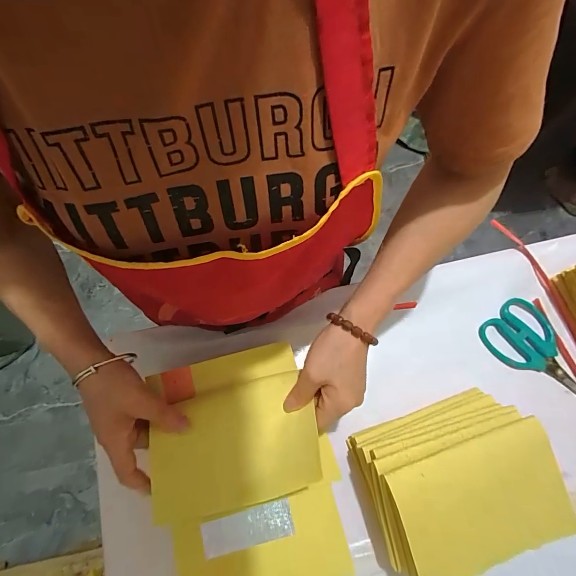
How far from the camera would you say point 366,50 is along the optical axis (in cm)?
15.9

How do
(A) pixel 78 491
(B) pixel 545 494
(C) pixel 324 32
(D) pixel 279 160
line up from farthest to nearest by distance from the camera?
(A) pixel 78 491 > (B) pixel 545 494 > (D) pixel 279 160 > (C) pixel 324 32

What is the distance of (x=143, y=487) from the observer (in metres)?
0.28

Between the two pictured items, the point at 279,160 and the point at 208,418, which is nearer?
the point at 279,160

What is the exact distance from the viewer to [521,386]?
0.47 metres

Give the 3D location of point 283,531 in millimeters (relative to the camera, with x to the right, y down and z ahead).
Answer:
(-6, 232, 316)

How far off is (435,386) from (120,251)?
508mm

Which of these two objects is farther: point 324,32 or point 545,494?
point 545,494

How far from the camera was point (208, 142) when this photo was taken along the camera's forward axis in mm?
171

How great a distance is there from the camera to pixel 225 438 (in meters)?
0.32

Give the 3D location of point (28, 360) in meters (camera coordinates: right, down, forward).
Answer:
(-1.030, 0.285, 1.273)

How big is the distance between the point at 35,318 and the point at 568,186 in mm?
1955

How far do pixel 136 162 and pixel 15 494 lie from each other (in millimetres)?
1482

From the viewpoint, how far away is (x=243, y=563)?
31.1 centimetres

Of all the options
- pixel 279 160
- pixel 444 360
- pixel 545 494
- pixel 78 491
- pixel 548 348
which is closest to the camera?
pixel 279 160

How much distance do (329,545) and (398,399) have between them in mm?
292

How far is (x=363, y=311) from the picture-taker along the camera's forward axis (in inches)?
11.93

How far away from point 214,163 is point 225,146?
0.01 metres

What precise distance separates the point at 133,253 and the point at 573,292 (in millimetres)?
519

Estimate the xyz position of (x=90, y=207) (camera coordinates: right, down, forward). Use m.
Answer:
(-0.108, -0.043, 0.179)

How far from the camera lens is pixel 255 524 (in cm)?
31.7

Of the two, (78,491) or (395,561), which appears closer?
(395,561)

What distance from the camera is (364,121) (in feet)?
0.59
